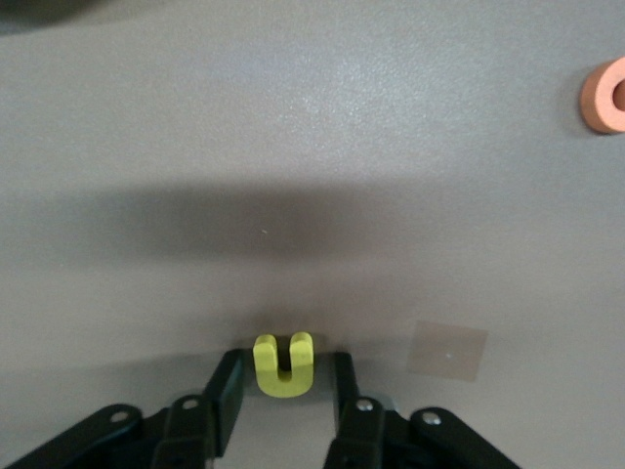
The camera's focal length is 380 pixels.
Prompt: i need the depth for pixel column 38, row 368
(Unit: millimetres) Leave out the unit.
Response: 157

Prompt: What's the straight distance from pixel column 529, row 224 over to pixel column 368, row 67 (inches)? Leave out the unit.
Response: 3.3

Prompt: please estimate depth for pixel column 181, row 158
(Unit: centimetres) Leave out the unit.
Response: 14.1

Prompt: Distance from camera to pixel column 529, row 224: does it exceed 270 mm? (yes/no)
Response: No

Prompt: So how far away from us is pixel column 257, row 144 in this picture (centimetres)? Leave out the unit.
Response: 13.9

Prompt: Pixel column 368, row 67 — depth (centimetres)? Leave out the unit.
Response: 13.4

